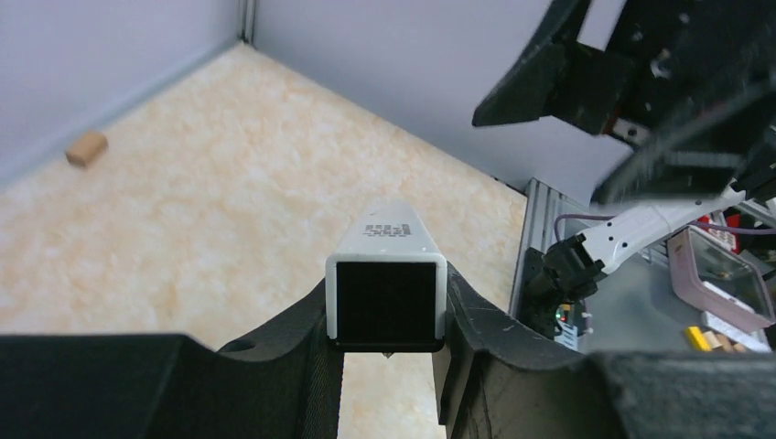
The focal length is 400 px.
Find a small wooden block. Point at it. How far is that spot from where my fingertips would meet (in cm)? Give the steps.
Where the fingertips would meet: pixel (394, 271), depth ≈ 14.9 cm
Small wooden block: pixel (90, 145), depth ≈ 55.1 cm
Forward = object depth - fingertip depth = 55.1 - 14.9 = 40.2 cm
Right of the fingertips ≈ -42.9 cm
Down from the fingertips ≈ -12.3 cm
Distance = √(forward² + right² + down²) = √(40.2² + (-42.9)² + (-12.3)²) = 60.1 cm
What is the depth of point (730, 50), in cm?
19.1
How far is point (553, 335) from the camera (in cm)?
65.1
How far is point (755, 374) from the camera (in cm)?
3.4
